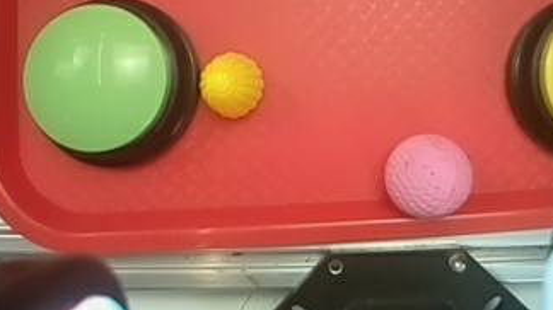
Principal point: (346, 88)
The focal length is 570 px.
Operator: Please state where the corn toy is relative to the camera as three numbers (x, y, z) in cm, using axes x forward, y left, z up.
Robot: 26.6, 5.3, 0.0
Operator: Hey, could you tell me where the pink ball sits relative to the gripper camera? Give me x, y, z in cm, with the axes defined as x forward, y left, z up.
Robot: 25.9, -3.8, -4.1
